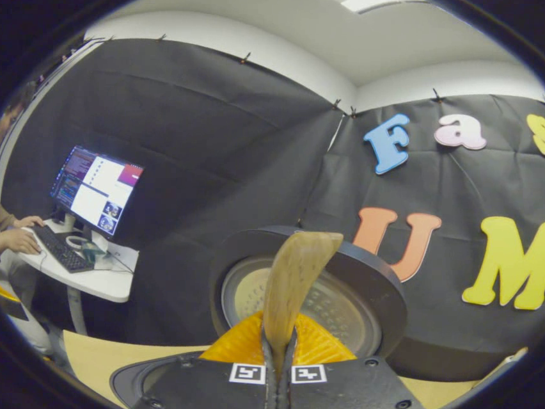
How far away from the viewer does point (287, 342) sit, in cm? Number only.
8.8
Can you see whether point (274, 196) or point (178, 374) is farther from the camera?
point (274, 196)
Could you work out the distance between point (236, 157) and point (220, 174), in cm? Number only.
12.3
